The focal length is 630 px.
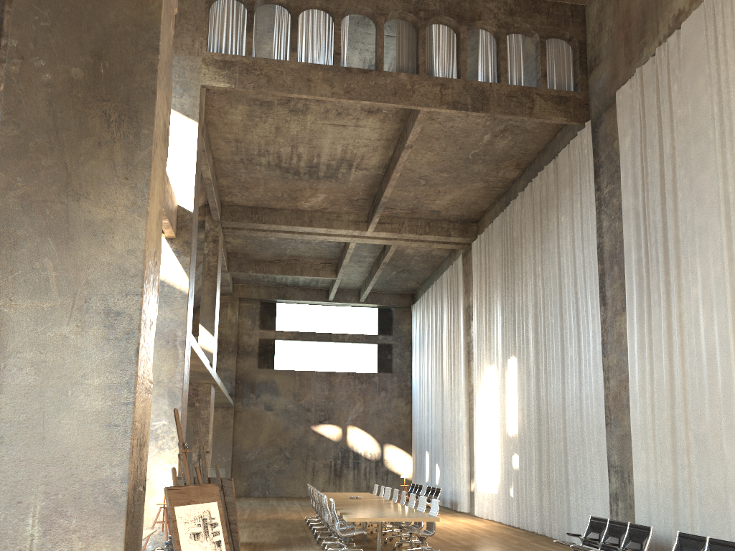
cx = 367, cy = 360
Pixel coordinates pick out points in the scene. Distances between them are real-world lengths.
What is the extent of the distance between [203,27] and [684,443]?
37.6 ft

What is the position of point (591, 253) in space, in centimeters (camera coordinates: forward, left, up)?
(1267, -450, 215)

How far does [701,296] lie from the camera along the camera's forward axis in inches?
367

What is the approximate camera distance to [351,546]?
12.6 m

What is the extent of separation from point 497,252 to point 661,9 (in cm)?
791

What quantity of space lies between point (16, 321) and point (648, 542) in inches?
336

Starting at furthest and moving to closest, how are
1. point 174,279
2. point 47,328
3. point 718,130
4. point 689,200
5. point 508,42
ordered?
point 508,42
point 174,279
point 689,200
point 718,130
point 47,328

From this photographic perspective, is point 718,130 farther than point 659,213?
No

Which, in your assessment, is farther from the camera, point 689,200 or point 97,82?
point 689,200

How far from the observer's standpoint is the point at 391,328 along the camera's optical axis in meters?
29.4

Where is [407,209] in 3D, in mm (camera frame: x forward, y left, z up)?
(19505, -1232, 4668)

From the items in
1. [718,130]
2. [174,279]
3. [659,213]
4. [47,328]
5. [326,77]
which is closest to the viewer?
[47,328]

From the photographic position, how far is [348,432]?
28.3m

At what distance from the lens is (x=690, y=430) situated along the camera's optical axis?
9538 millimetres

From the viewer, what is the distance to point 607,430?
12142mm

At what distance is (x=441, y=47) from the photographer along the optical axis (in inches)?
529

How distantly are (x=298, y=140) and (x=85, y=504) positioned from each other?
1272cm

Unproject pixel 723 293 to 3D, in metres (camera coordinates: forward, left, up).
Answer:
(8.91, -5.04, 0.96)

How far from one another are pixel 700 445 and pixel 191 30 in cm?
1168

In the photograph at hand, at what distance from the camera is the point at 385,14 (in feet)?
42.4

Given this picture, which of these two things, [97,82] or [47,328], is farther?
[97,82]

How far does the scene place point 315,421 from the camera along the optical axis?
2820 cm

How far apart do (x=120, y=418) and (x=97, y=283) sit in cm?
100
